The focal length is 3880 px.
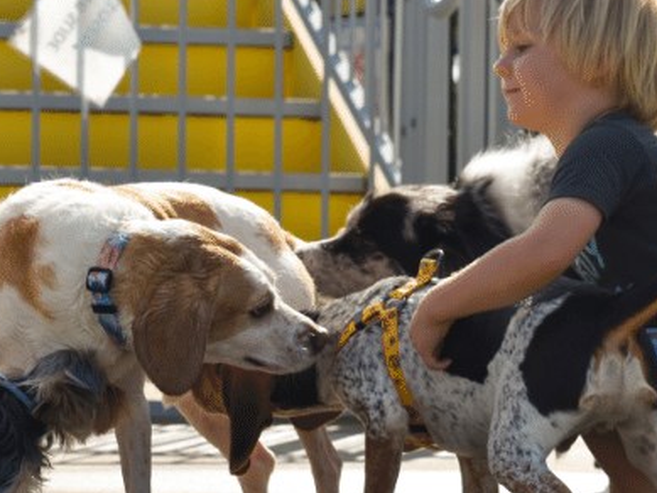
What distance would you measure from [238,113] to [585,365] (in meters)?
10.3

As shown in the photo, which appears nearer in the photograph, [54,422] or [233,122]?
[54,422]

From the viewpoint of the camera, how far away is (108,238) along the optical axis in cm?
866

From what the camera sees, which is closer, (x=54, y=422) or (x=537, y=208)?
(x=54, y=422)

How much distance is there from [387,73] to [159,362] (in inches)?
393

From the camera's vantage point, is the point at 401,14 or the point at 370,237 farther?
the point at 401,14

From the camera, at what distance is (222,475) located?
12382 millimetres

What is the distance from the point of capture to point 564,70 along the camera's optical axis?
834cm

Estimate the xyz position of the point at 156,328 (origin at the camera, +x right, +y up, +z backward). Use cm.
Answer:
(-37, -17, -824)

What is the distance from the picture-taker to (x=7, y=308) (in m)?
8.89

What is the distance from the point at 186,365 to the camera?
8.22 m

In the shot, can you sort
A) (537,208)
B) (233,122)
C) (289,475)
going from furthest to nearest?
(233,122) > (289,475) > (537,208)

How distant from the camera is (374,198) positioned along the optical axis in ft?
36.0

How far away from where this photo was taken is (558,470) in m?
12.6

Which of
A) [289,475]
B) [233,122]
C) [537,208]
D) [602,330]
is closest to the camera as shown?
[602,330]

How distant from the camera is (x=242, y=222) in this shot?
32.4 feet

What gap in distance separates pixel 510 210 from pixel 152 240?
2.16 metres

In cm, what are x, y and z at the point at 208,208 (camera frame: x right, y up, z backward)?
(-30, 10, -982)

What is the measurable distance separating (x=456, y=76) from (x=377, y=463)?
28.4ft

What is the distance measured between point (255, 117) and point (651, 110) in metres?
10.2

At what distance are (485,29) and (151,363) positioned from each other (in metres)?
8.32

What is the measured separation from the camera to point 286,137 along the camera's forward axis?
1875 cm

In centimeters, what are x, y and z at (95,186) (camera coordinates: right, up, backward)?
(-55, 14, -923)
